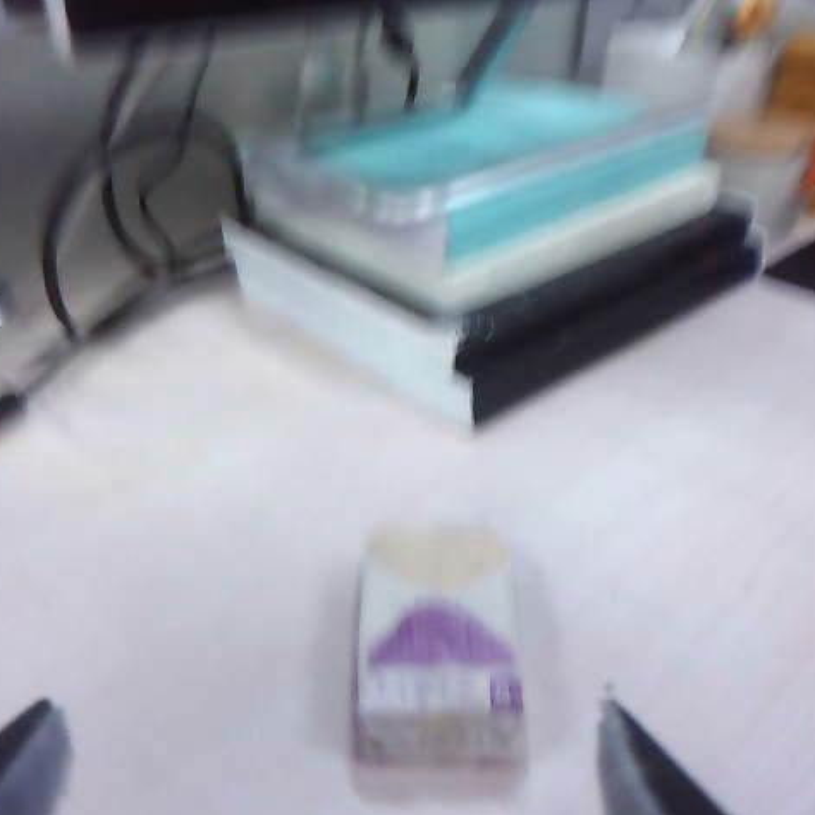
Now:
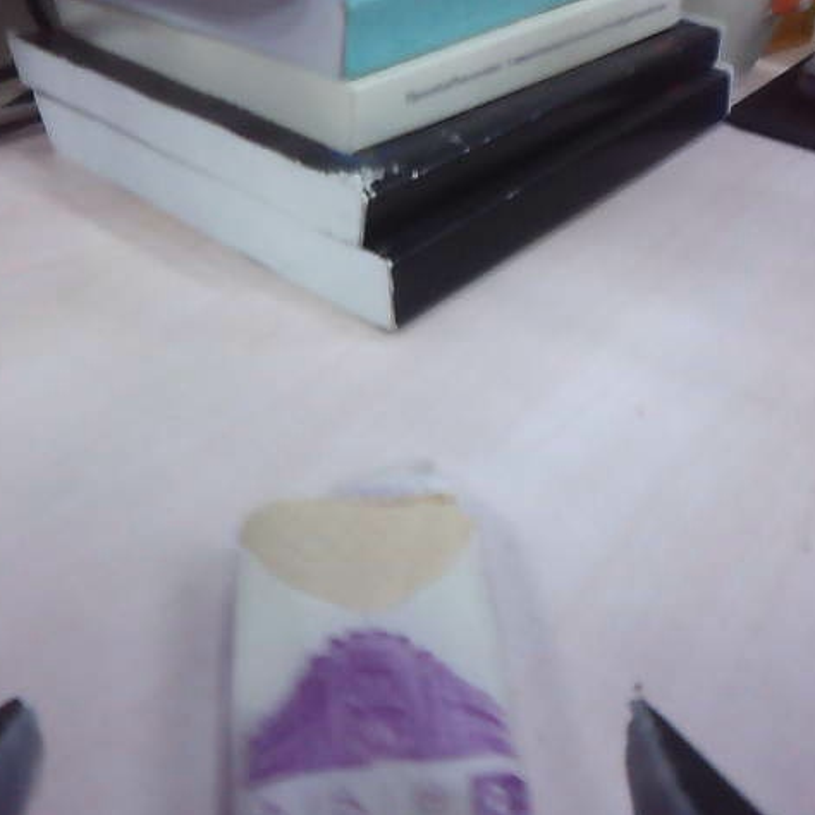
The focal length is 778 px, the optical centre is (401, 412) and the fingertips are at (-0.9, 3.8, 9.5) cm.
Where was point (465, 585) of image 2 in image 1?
[499, 582]
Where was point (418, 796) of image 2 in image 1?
[459, 681]
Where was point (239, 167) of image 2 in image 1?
[371, 321]
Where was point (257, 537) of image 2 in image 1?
[377, 546]
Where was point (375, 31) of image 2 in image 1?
[470, 241]
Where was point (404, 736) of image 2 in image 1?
[454, 651]
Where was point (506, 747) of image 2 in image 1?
[511, 664]
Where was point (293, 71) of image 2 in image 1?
[411, 262]
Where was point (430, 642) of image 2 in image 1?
[473, 607]
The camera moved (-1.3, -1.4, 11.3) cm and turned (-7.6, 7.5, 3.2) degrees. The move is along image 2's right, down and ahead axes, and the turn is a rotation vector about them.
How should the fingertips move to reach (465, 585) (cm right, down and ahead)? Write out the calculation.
In image 1: (499, 582)
Lens distortion: small
Without the rotation = (499, 582) rotated by (7.6, -7.5, -3.2) degrees = (402, 473)
Parallax in y = 473 - 585 = -112 px
Pixels from centre = 473 - 412 = 61 px
Depth = (focal length * move down - pixels from centre * move ahead) / parallax = (778 * (-1.4) - 61 * 11.3) / (-112) = (-1089.2 - 689.3) / (-112) = -1778.5 / (-112) = 15.9 cm
Right of the camera = (x - centre x) * depth / focal length = (465 - 401) * 15.9 / 778 = 1.3 cm
Down from the camera = (y - centre y) * depth / focal length = (585 - 412) * 15.9 / 778 = 3.5 cm
Offset = (right, down, depth) - fingertips = (1.3, 3.5, 15.9) - (-0.9, 3.8, 9.5) = (2.2, -0.3, 6.4) cm
Is that point where the fingertips would close? no
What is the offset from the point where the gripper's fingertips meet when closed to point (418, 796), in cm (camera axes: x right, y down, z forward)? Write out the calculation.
In image 1: (459, 681)
Lens distortion: small
Without the rotation = (459, 681) rotated by (7.6, -7.5, -3.2) degrees = (368, 569)
Parallax in y = 569 - 796 = -227 px
Pixels from centre = 569 - 412 = 157 px
Depth = (focal length * move down - pixels from centre * move ahead) / parallax = (778 * (-1.4) - 157 * 11.3) / (-227) = (-1089.2 - 1774.1) / (-227) = -2863.3 / (-227) = 12.6 cm
Right of the camera = (x - centre x) * depth / focal length = (418 - 401) * 12.6 / 778 = 0.3 cm
Down from the camera = (y - centre y) * depth / focal length = (796 - 412) * 12.6 / 778 = 6.2 cm
Offset = (right, down, depth) - fingertips = (0.3, 6.2, 12.6) - (-0.9, 3.8, 9.5) = (1.2, 2.4, 3.1) cm
Is that point where the fingertips would close? no
